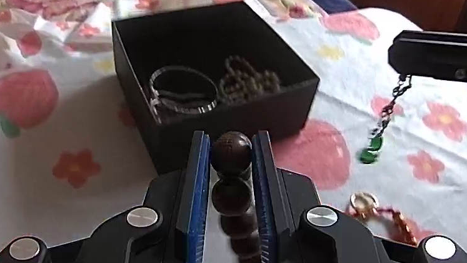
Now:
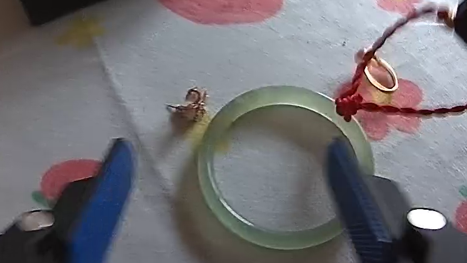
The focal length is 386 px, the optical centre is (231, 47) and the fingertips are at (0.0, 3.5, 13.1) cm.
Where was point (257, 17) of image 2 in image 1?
[332, 185]
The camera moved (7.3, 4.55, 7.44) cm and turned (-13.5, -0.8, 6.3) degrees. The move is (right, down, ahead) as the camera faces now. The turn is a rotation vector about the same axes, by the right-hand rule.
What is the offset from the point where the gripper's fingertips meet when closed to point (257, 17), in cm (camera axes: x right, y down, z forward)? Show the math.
Same point in image 1: (332, 185)
Lens distortion: too large to triangulate
Estimated depth ≈ 20.8 cm
Right of the camera = (x - centre x) × depth / focal length = (257 - 231) × 20.8 / 386 = 1.4 cm
Down from the camera = (y - centre y) × depth / focal length = (17 - 47) × 20.8 / 386 = -1.6 cm
From the fingertips = (right, down, depth) - fingertips = (1.4, -1.6, 20.8) - (0.0, 3.5, 13.1) = (1.4, -5.1, 7.7) cm
If I closed now, would that point be between the fingertips? no
